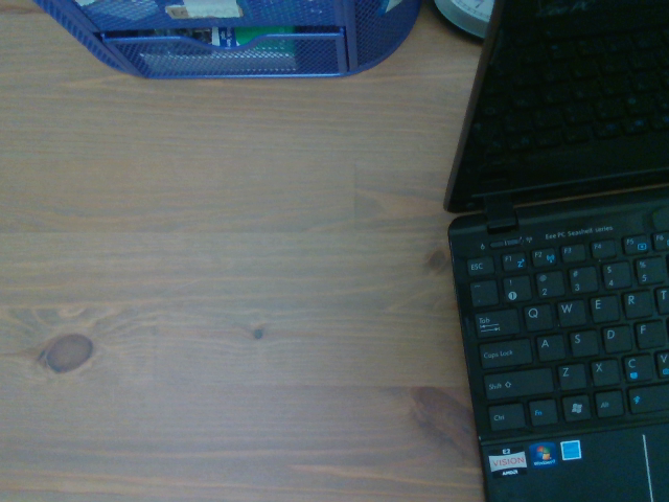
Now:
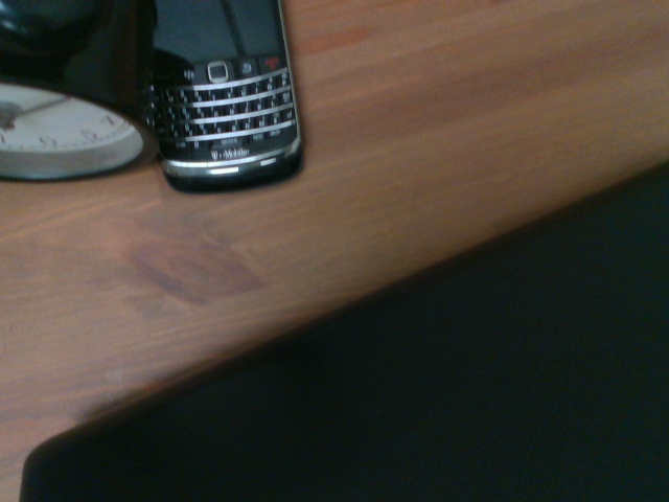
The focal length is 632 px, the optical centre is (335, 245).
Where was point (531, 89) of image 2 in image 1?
out of view
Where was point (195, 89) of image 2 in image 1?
out of view
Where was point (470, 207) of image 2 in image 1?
out of view
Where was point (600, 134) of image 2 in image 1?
out of view
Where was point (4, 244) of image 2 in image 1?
[435, 70]
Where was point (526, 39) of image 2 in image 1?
out of view
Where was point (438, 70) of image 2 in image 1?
out of view
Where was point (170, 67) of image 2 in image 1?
out of view
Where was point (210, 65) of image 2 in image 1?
out of view
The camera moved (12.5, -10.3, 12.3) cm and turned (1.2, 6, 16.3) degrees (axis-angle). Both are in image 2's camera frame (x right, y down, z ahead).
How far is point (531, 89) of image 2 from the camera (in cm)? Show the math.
Same point in image 1: out of view, so can't triangulate
Estimated depth ≈ 28.0 cm
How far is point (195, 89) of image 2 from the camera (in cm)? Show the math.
Same point in image 1: out of view, so can't triangulate
Estimated depth ≈ 25.8 cm
